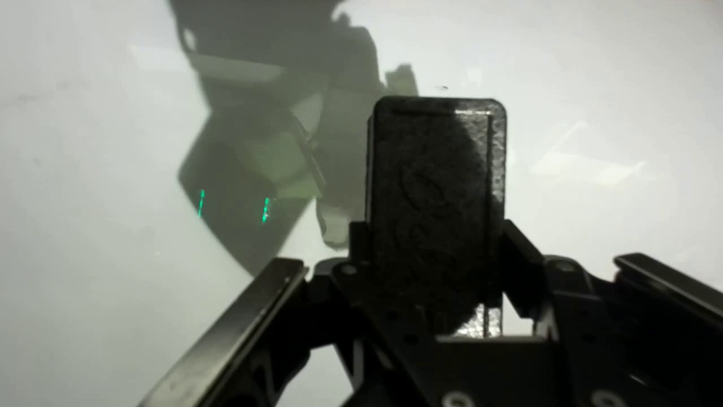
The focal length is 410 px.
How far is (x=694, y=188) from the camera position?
398 mm

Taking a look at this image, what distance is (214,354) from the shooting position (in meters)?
0.088

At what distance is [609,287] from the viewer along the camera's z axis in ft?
0.401

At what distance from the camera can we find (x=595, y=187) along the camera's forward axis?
1.280ft

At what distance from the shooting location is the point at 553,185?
1.268ft

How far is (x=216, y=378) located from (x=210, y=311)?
12.10 inches

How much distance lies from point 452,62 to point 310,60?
0.129 metres

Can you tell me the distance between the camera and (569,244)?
15.30 inches

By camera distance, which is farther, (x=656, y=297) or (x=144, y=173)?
(x=144, y=173)

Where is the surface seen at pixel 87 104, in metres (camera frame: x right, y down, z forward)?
(-0.233, -0.085, 0.353)

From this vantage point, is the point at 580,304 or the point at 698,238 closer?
the point at 580,304

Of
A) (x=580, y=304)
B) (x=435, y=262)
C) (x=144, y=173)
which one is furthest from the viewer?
(x=144, y=173)

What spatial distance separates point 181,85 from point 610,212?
409mm

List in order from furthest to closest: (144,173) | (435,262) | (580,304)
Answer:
(144,173) → (435,262) → (580,304)

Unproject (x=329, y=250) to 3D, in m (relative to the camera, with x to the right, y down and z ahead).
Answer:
(-0.029, 0.041, 0.369)

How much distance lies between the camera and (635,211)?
39.4 centimetres

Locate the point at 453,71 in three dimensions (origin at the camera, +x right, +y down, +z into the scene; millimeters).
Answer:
(84, -121, 379)

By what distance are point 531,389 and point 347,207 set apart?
0.965 feet

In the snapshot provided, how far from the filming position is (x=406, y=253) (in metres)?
0.153

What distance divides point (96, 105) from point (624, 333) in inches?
15.77

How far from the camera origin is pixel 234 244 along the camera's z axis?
14.34 inches

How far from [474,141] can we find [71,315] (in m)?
0.373

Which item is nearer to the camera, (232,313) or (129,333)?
(232,313)
